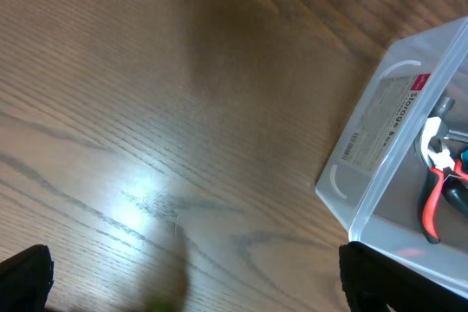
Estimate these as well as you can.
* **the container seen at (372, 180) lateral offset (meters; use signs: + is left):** -0.114
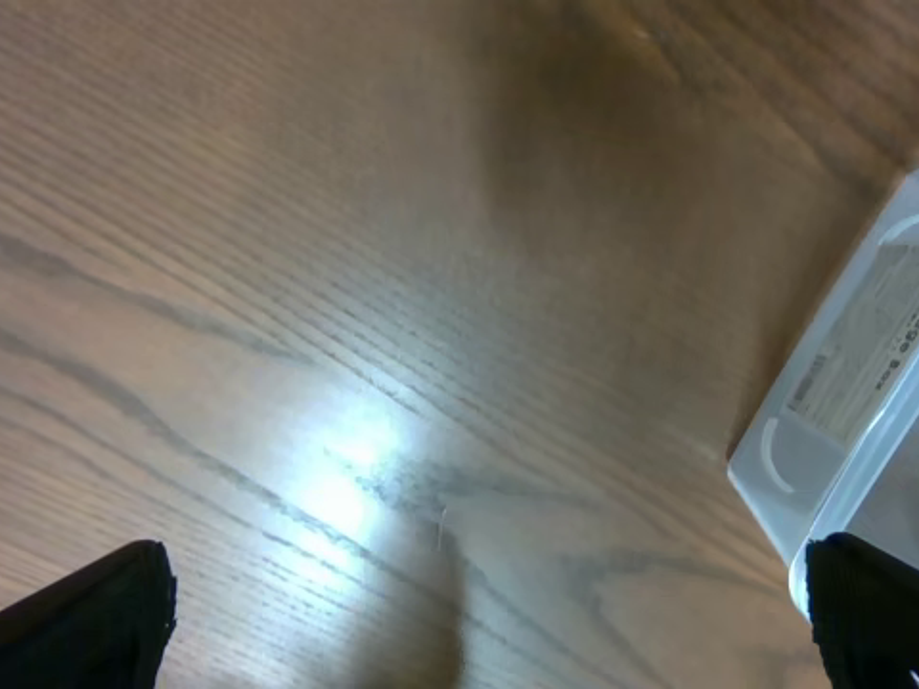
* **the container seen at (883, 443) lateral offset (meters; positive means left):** -0.114
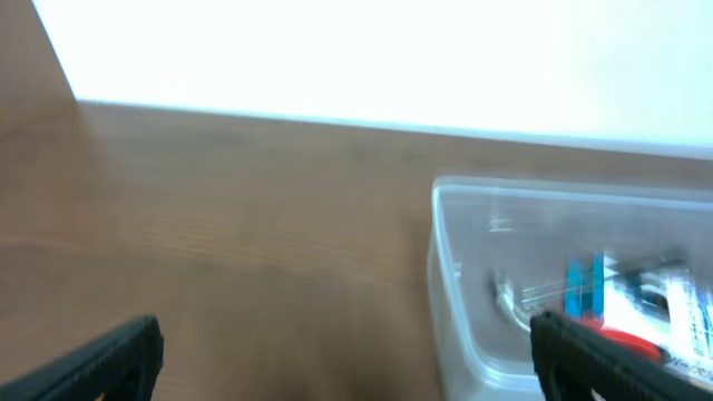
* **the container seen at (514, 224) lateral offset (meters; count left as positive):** -0.153
